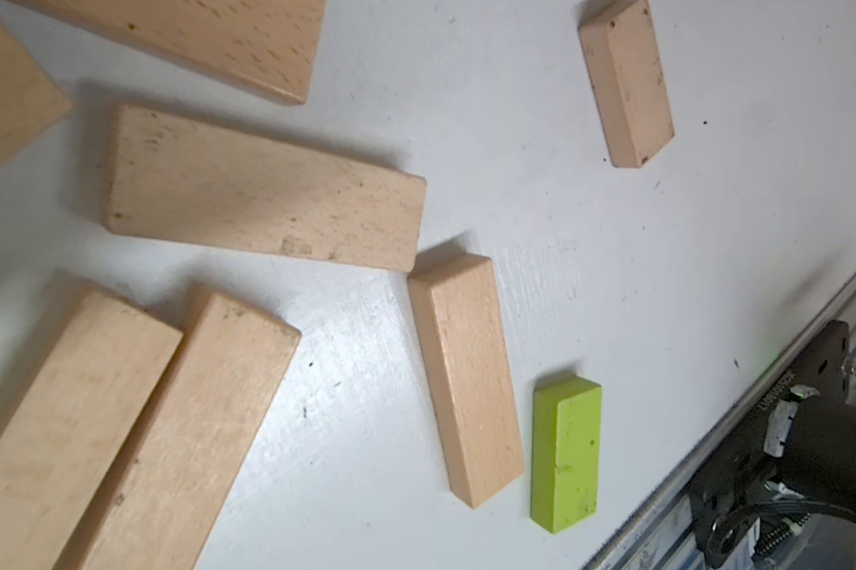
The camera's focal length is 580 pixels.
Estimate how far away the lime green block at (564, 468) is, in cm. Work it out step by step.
Real size ≈ 6.3 cm
Edges: (562, 530), (569, 379)
Apparent size = √((569 - 562)² + (530 - 379)²) = 151 px
Depth = focal length × real size / apparent size = 580 × 6.3 / 151 = 24.2 cm
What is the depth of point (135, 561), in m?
0.151
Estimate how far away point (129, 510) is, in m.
0.148
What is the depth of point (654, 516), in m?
0.324
